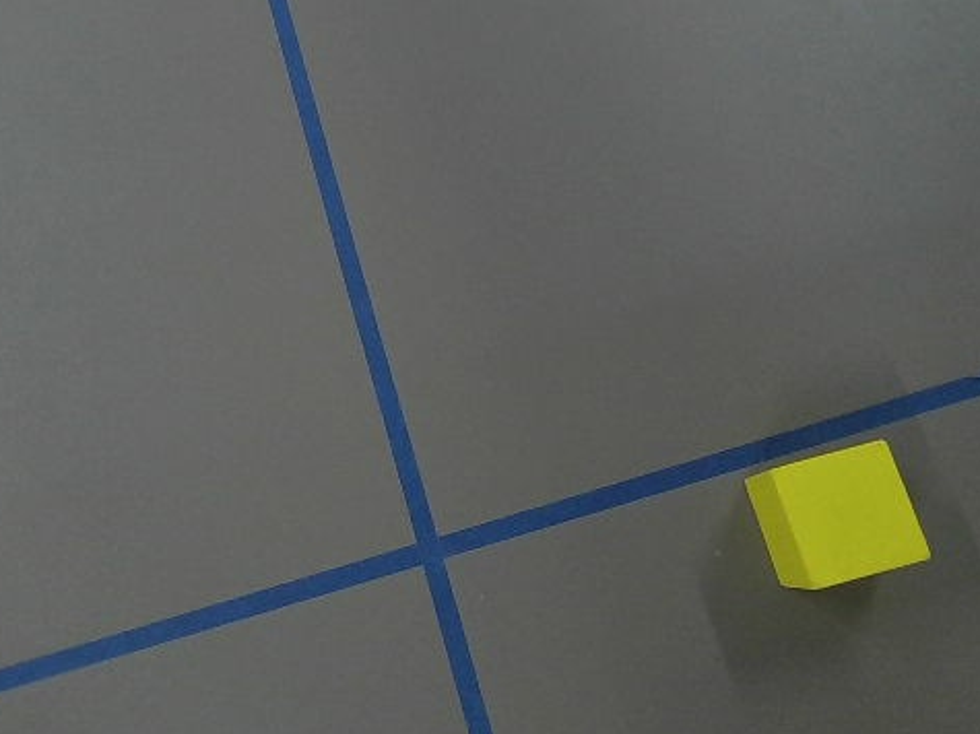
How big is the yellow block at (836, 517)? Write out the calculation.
Real size ≈ 6.0 cm
Edges: (767, 537), (908, 497)
Size in pixels = sqrt((908 - 767)^2 + (537 - 497)^2) = 147 px
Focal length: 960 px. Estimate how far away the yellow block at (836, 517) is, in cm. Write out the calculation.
Depth = focal length * real size / size in pixels = 960 * 6.0 / 147 = 39.2 cm
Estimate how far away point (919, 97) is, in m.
0.49
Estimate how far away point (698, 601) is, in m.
0.43
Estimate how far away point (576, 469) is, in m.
0.45
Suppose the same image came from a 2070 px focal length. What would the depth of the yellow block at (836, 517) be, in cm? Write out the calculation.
Depth = focal length * real size / size in pixels = 2070 * 6.0 / 147 = 84.5 cm
